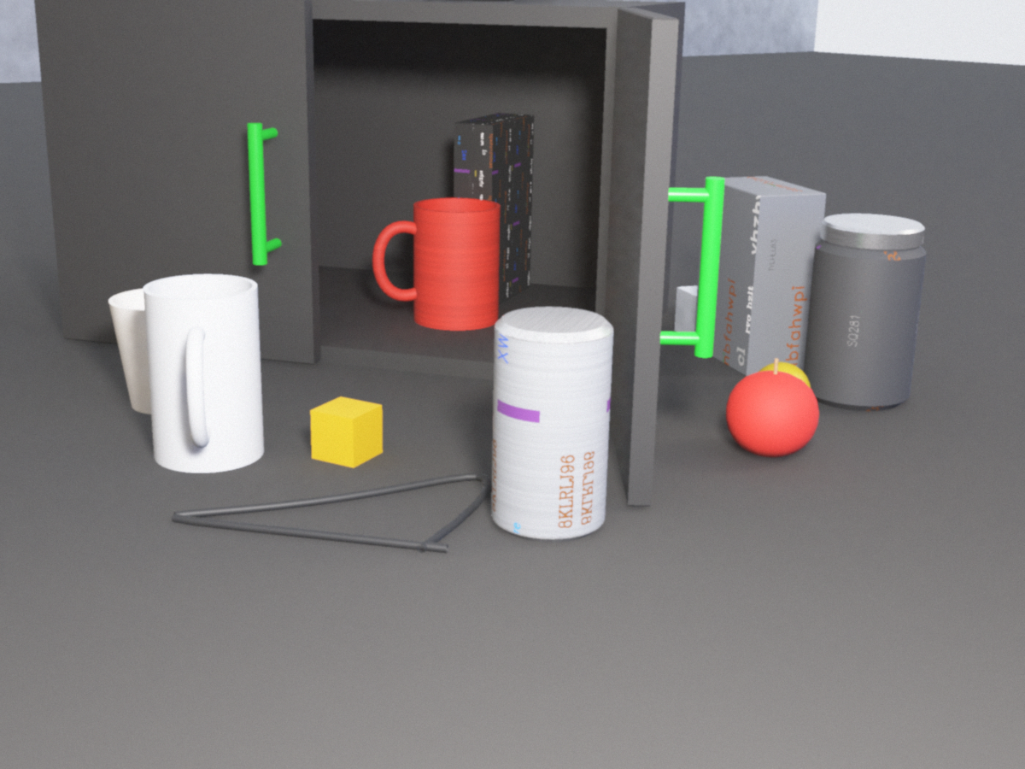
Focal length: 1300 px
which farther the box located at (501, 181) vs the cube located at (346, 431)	The box.
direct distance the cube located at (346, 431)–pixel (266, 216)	26cm.
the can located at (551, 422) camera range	70cm.
